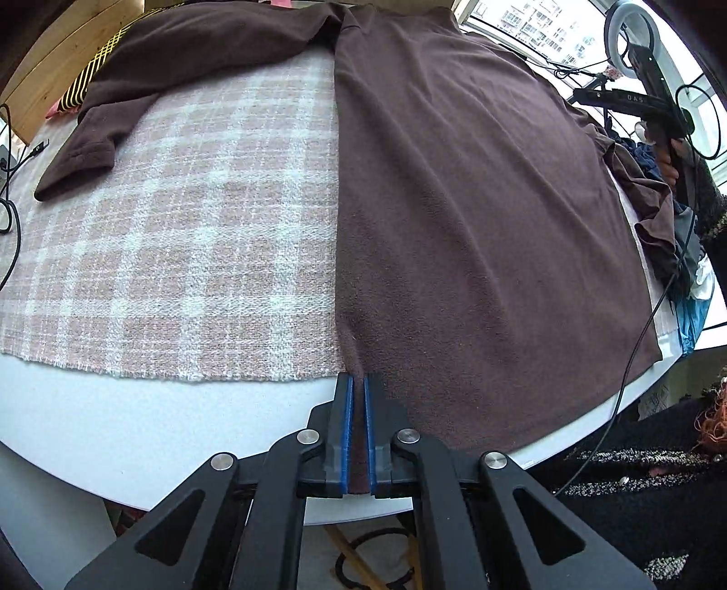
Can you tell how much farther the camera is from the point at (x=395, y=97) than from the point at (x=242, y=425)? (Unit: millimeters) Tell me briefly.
Measured from the camera, the point at (x=395, y=97) sits behind the point at (x=242, y=425) by 97 millimeters.
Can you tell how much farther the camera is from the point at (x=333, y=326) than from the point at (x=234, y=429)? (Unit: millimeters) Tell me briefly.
Measured from the camera, the point at (x=333, y=326) sits behind the point at (x=234, y=429) by 27 millimeters.
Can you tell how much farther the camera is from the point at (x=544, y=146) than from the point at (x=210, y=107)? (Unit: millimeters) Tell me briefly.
Measured from the camera, the point at (x=544, y=146) sits behind the point at (x=210, y=107) by 89 millimeters.
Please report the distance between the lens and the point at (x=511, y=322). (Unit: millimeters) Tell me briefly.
Relative to the camera, the point at (x=511, y=322) sits at a depth of 165 millimeters.
